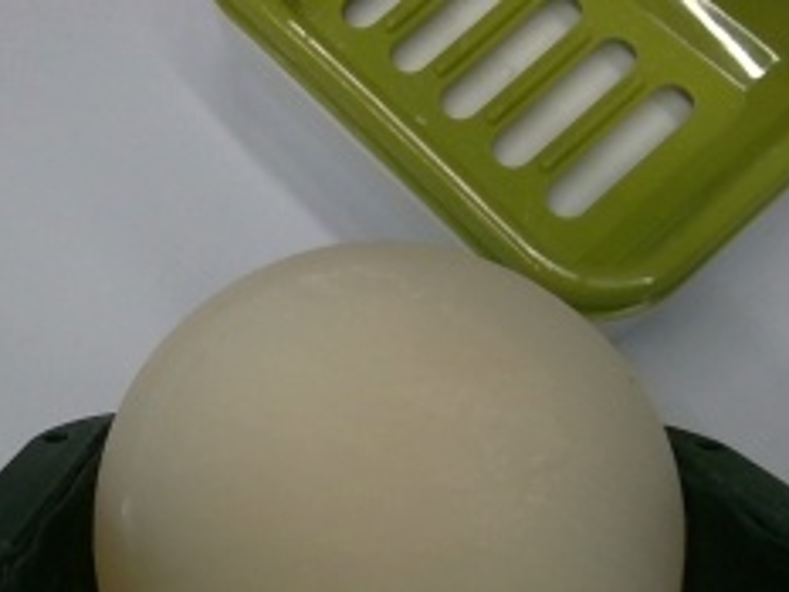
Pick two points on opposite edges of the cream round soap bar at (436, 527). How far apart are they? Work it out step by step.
Actual size ≈ 6.4 cm
Endpoints: (96, 527), (682, 527)
Size in pixels = 682 - 96 = 586 px
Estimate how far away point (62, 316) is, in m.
0.18
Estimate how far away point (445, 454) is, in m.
0.07
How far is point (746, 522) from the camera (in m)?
0.07
